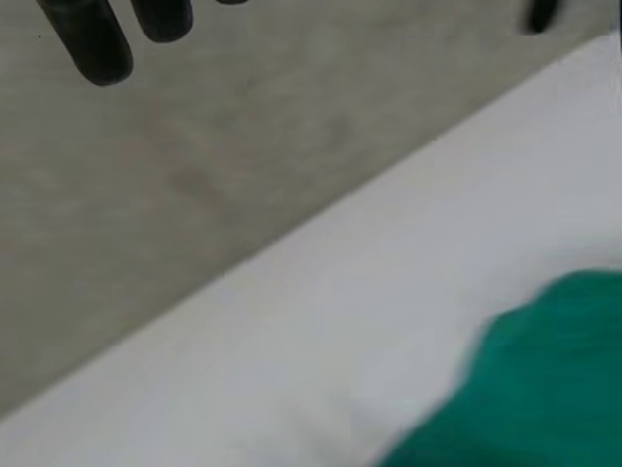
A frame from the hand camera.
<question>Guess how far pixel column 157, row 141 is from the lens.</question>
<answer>664 millimeters</answer>
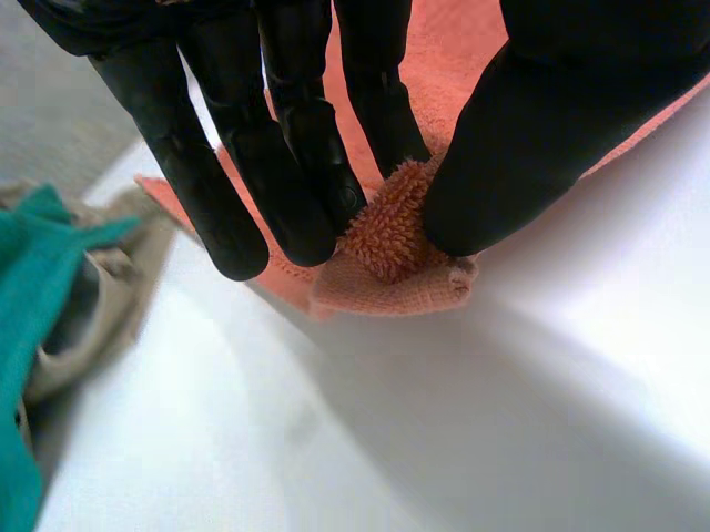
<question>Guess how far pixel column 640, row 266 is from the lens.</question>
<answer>176 millimeters</answer>
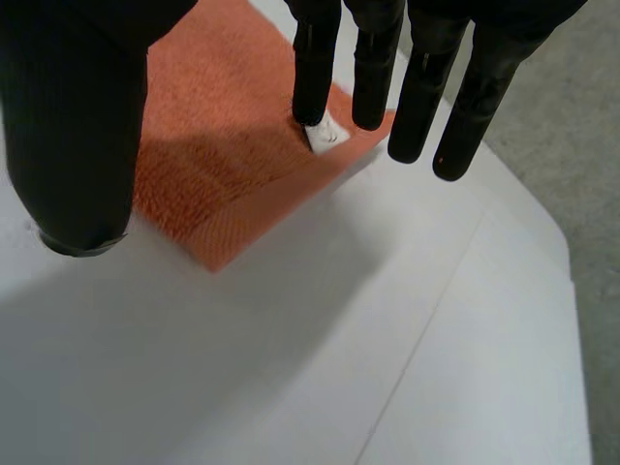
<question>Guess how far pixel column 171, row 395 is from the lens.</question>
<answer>107 millimeters</answer>
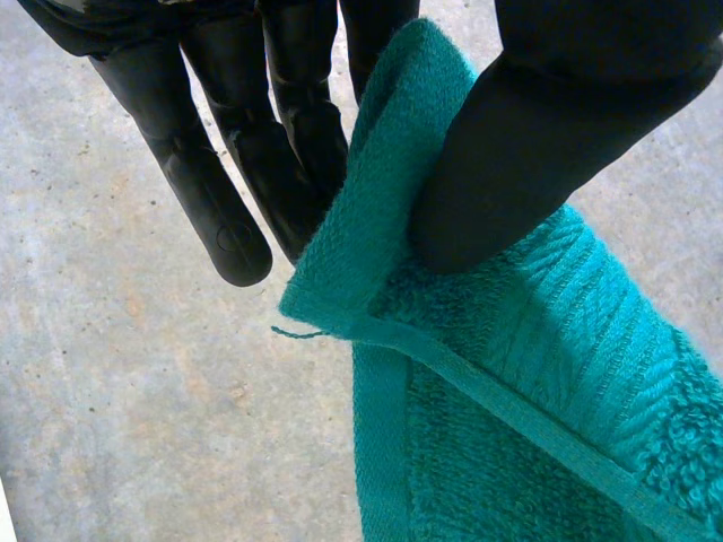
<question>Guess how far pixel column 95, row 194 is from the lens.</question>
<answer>700 millimeters</answer>
